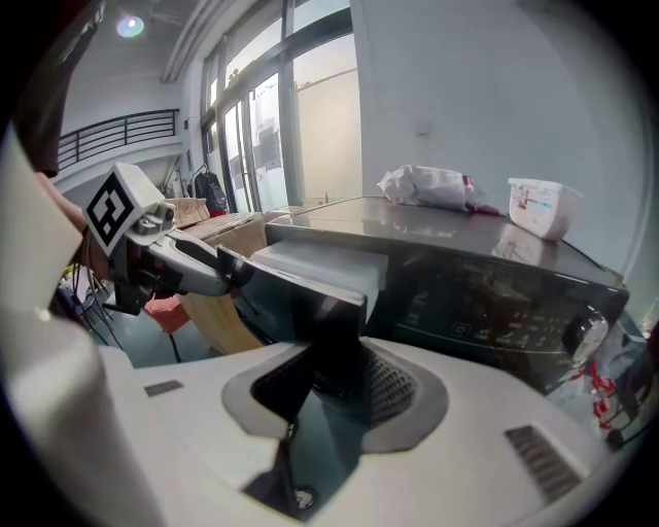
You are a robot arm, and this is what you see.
What's the distance from my viewpoint to point column 438, row 244? I need it in centimetres. Format: JSON
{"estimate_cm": 12.4}
Report the depth value at point column 313, row 146. I need it in centimetres. Format: JSON
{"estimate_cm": 134.1}
Camera-to-point column 463, row 267 range? I need it in centimetres. Format: JSON
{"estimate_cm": 11.1}
How much farther from the viewer is point column 280, row 159 than point column 393, row 336? I need it in centimetres. Format: JSON
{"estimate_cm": 138.2}
Is it the case that point column 409, row 202 lies farther from the camera than point column 228, row 178? Format: JSON
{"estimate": false}
